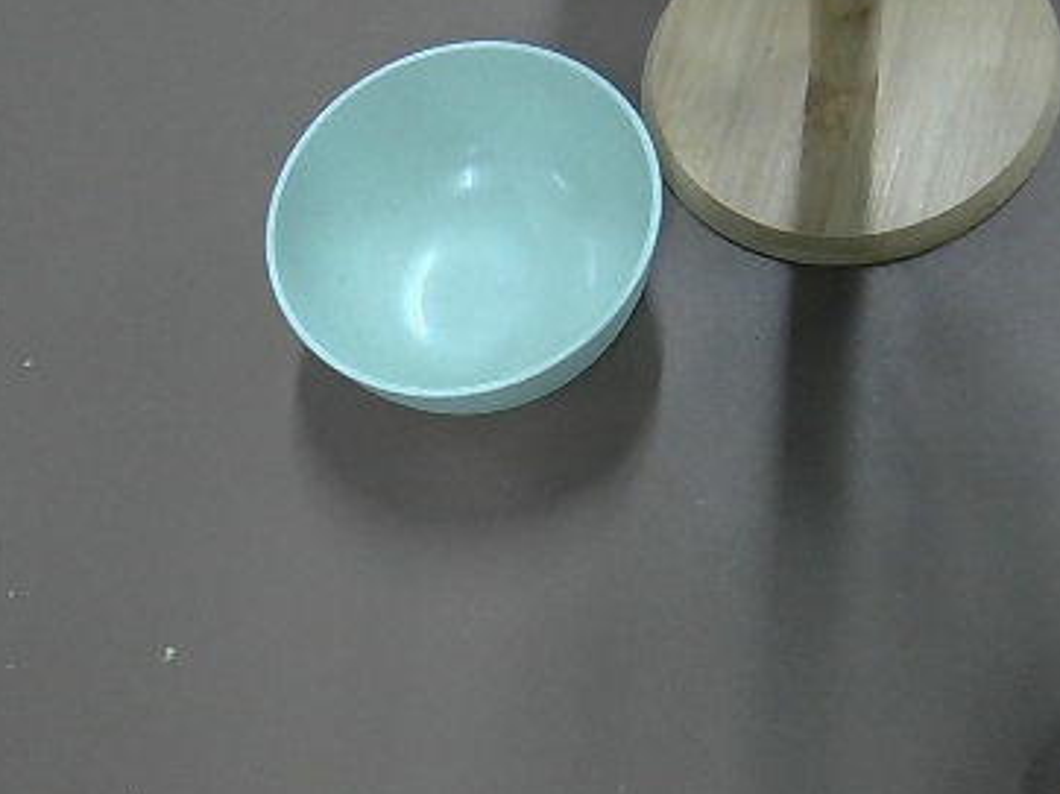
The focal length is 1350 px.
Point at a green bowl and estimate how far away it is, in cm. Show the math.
Pixel: (464, 224)
Edges: (280, 178), (644, 269)
Span in pixels = √((644 - 280)² + (269 - 178)²) = 375 px
Physical span ≈ 12.9 cm
Distance = focal length × physical span / span in pixels = 1350 × 12.9 / 375 = 46.4 cm
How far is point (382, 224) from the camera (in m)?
0.493
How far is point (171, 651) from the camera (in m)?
0.486
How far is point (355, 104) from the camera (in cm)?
47.4
